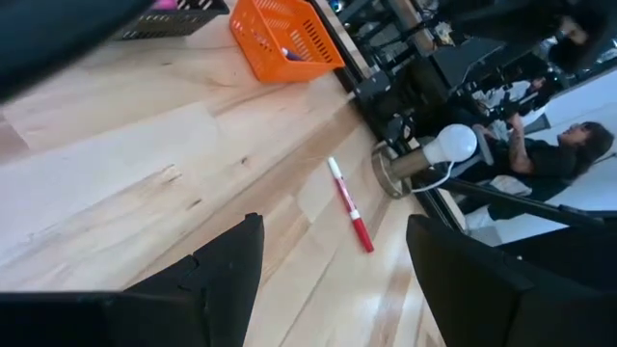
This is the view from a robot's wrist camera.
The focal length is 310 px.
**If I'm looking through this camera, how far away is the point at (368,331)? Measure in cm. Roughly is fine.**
about 35 cm

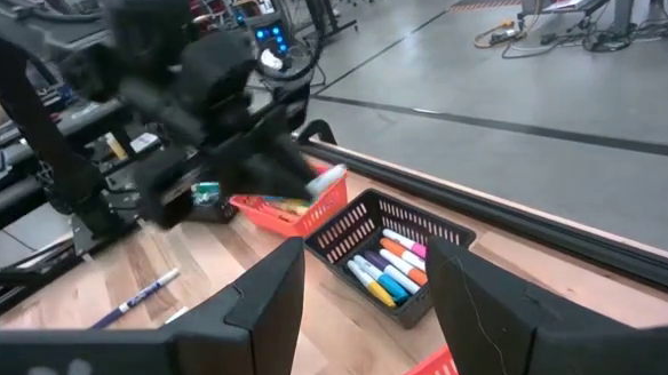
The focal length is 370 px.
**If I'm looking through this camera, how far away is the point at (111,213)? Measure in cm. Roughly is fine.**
about 68 cm

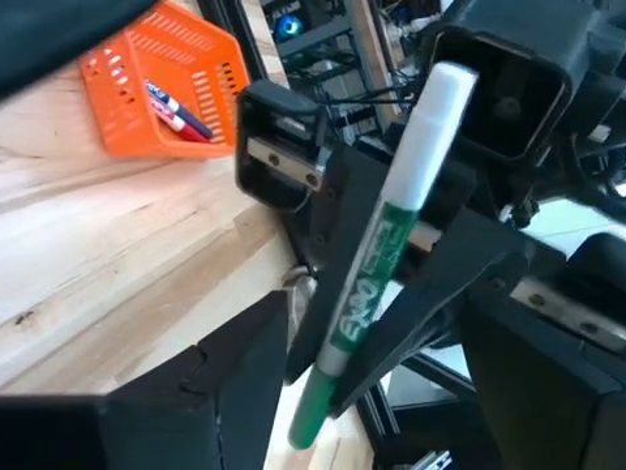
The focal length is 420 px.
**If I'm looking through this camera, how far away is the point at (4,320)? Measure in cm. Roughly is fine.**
about 22 cm

